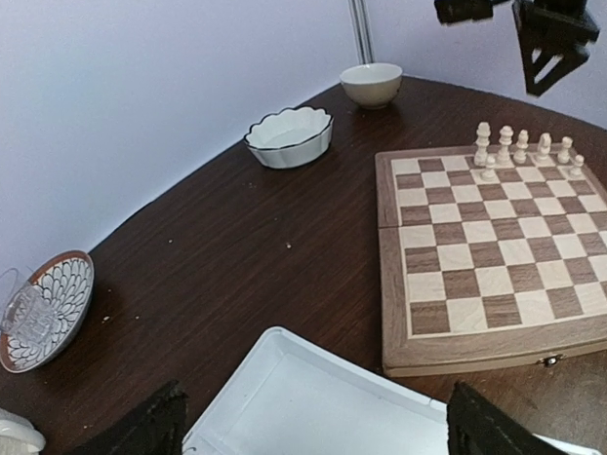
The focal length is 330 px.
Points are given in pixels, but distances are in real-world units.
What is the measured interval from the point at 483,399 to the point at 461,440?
17mm

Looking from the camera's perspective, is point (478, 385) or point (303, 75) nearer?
point (478, 385)

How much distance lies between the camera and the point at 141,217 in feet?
1.64

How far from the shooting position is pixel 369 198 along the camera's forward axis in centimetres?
39.5

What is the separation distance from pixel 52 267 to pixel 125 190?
183 mm

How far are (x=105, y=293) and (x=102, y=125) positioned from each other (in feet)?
0.87

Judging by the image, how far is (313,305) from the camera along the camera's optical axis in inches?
12.03

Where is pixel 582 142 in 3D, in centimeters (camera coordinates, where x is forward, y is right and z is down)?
(37.8, 44.0, -13.9)

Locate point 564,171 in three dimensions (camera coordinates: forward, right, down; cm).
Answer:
(31.1, 32.0, -7.1)

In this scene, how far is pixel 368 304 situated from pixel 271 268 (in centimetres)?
11.5

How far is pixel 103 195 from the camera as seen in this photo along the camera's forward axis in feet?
1.60

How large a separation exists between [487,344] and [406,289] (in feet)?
0.27

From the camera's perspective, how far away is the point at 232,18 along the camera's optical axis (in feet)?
1.72

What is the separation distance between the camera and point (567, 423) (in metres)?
0.16

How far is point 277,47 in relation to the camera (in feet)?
2.00

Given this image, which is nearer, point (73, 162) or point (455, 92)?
point (73, 162)

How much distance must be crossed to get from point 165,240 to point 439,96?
547 mm

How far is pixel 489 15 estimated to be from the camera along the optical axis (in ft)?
0.71

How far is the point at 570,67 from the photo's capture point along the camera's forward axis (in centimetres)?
19.7

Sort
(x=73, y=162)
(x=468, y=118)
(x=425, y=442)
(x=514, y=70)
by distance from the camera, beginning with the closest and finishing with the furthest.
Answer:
(x=425, y=442)
(x=73, y=162)
(x=468, y=118)
(x=514, y=70)

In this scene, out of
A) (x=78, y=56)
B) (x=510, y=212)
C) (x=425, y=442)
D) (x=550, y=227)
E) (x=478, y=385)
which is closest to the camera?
(x=425, y=442)

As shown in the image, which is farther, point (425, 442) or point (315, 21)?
point (315, 21)

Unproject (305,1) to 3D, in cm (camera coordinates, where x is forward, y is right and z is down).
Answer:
(60.6, 0.1, -49.8)
